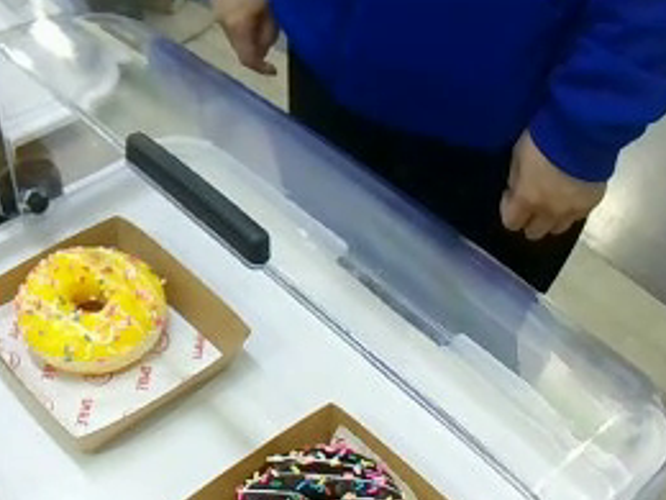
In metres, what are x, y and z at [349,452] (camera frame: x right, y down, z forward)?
(0.011, 0.110, 0.507)

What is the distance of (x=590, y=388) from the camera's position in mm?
535

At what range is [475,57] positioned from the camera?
640mm

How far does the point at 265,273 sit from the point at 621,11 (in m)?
0.291

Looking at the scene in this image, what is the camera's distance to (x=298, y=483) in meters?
0.494

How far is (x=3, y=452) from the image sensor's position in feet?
1.768

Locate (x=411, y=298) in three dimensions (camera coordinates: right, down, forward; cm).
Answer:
(5.1, 3.1, 60.3)

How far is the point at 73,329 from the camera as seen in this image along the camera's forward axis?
56.3 cm

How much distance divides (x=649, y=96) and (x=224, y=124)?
12.41 inches

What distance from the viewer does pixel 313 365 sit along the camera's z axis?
0.574 meters

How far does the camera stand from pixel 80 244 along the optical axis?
2.106 ft

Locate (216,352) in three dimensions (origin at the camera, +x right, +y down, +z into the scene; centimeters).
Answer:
(-7.1, 6.4, 57.6)

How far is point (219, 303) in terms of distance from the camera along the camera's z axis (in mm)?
586

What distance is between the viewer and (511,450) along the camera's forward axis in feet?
1.737

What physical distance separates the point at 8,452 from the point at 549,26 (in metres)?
0.442

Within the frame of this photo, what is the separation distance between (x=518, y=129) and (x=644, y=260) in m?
1.277

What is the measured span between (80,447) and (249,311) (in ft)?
0.478

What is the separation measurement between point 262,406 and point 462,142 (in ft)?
0.885
